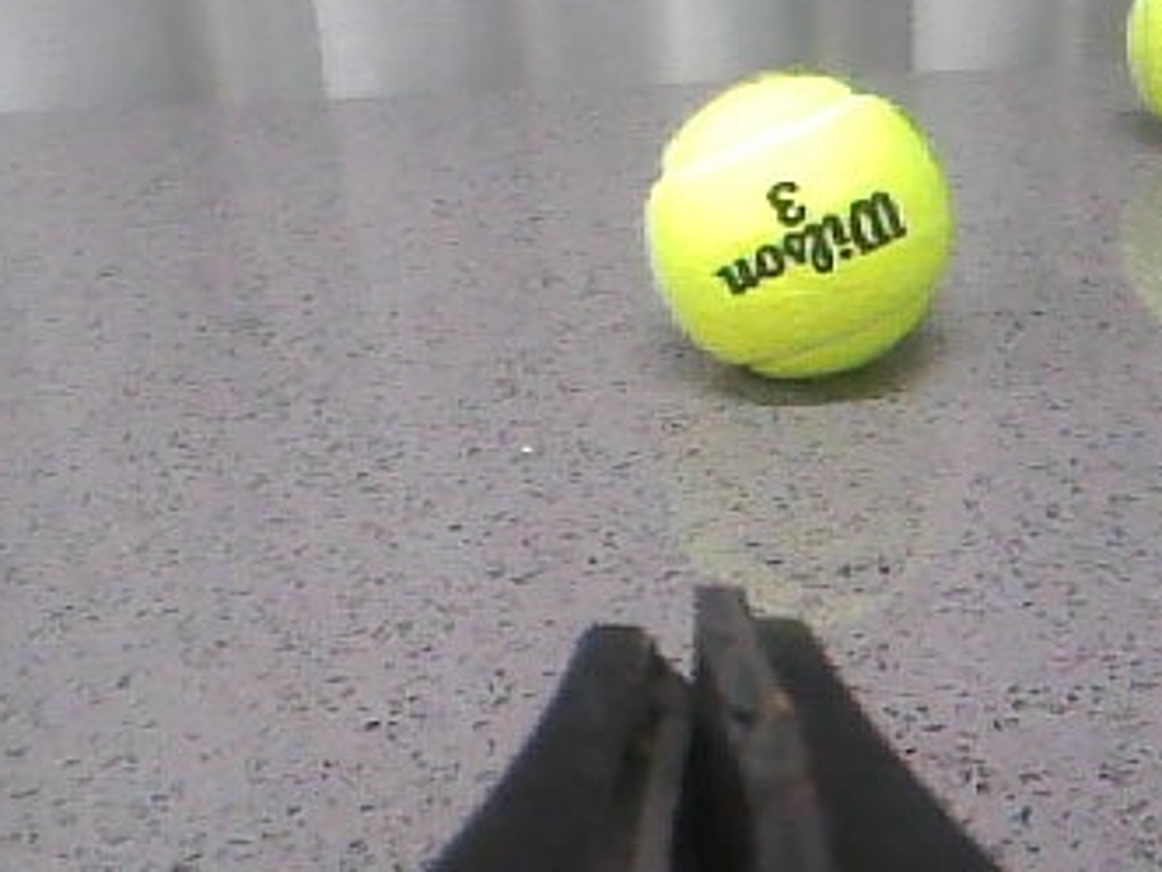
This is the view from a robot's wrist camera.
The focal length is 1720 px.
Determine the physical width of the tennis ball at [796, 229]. That'd be about 6.7 cm.
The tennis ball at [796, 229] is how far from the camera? Approximately 35.8 cm.
